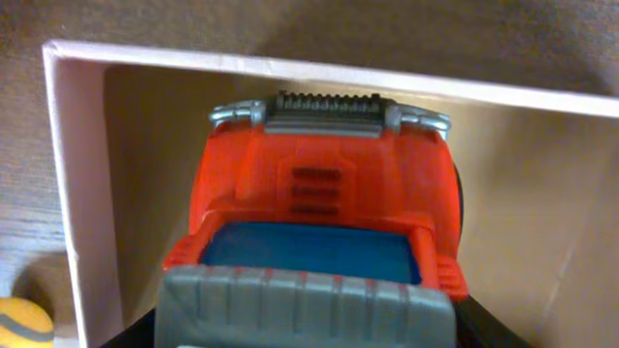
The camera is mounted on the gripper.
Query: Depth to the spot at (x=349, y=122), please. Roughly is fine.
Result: It's about 3 in away.
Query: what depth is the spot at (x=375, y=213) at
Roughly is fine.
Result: About 3 in.
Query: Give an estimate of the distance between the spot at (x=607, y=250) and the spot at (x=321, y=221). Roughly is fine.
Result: approx 7 in
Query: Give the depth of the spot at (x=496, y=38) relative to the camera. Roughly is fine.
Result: Looks like 5 in.
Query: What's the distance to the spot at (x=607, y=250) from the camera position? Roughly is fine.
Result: 6 in.
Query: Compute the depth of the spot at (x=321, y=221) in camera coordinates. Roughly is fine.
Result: Roughly 3 in from the viewpoint.
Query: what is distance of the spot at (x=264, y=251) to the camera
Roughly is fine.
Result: Close to 3 in.
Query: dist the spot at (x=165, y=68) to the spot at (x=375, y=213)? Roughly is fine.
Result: 5 in or so.
